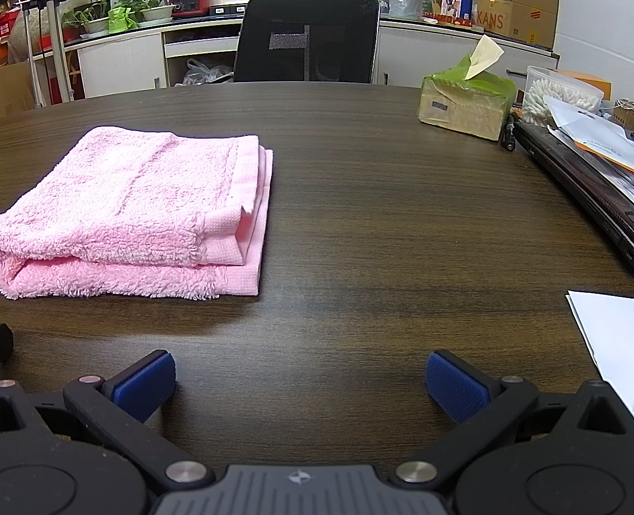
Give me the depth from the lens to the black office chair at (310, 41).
38.9 inches
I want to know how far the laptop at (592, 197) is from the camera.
9.5 inches
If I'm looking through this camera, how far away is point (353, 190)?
10.7 inches
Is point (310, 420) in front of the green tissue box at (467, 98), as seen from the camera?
Yep
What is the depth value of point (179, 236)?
6.7 inches
